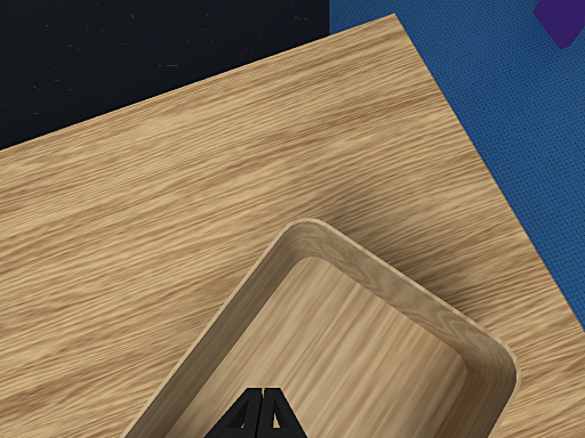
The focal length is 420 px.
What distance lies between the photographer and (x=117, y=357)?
0.322 m

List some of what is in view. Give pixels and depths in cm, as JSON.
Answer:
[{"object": "bin", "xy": [338, 351], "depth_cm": 30.7}]

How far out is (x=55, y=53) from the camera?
55.4 centimetres

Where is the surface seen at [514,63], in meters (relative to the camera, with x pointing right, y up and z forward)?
(0.780, 0.547, 1.479)

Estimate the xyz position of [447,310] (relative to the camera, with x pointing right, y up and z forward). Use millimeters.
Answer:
(86, -51, 235)

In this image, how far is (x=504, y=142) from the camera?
138.0 cm

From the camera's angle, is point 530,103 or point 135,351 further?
point 530,103

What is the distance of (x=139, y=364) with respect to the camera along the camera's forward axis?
1.046ft

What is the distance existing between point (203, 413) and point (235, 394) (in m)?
0.026

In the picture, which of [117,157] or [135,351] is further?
[117,157]

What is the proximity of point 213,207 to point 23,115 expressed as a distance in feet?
1.486

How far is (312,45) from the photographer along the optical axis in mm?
408

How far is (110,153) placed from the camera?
0.385 m

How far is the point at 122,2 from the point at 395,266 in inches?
18.32

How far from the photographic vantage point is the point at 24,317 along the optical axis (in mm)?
339

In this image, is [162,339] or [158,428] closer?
[158,428]

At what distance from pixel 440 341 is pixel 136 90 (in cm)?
57.9

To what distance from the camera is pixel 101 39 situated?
0.559 m
